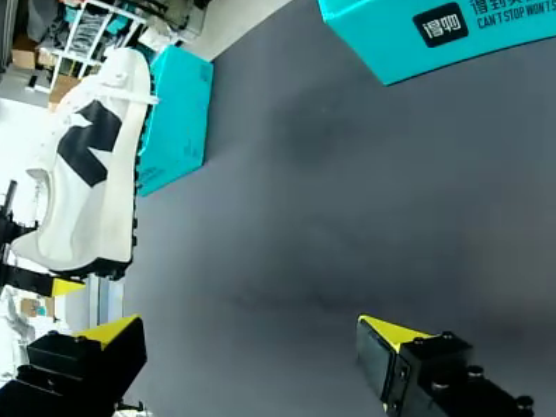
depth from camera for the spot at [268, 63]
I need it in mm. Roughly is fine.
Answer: 540 mm
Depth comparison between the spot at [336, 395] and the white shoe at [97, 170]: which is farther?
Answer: the spot at [336, 395]
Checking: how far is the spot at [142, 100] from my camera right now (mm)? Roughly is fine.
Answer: 270 mm
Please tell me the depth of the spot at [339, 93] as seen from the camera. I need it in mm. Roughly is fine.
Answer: 409 mm
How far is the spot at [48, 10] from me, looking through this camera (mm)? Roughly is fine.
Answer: 1913 mm
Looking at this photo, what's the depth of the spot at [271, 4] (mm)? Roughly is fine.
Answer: 1982 mm
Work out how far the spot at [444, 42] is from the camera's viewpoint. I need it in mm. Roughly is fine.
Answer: 258 mm
